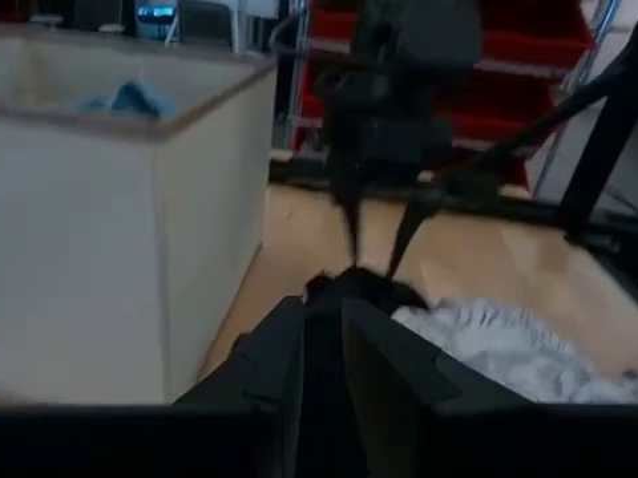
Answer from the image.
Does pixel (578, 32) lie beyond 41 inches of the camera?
yes
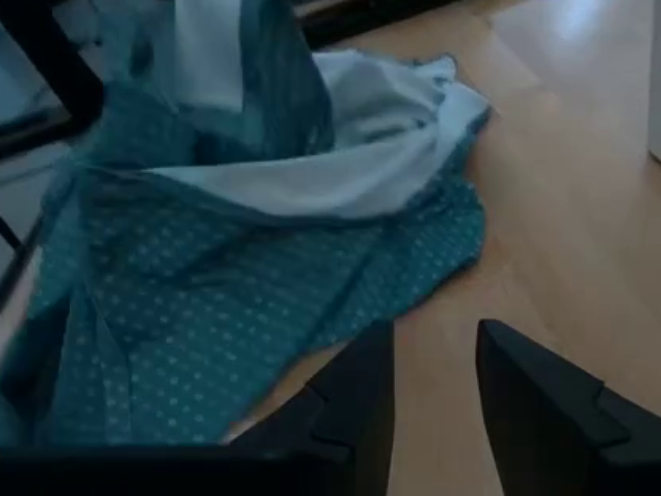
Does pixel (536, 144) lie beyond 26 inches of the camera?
no
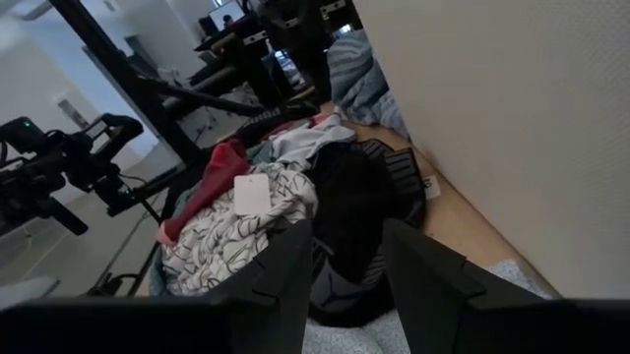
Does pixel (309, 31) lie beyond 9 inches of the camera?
yes
